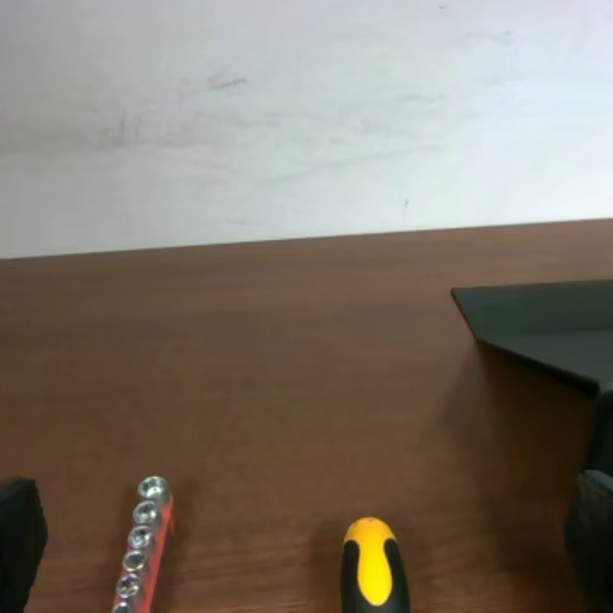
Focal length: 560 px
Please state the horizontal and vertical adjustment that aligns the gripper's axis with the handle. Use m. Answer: right 0.028 and down 0.131
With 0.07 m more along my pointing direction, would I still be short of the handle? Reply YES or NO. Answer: YES
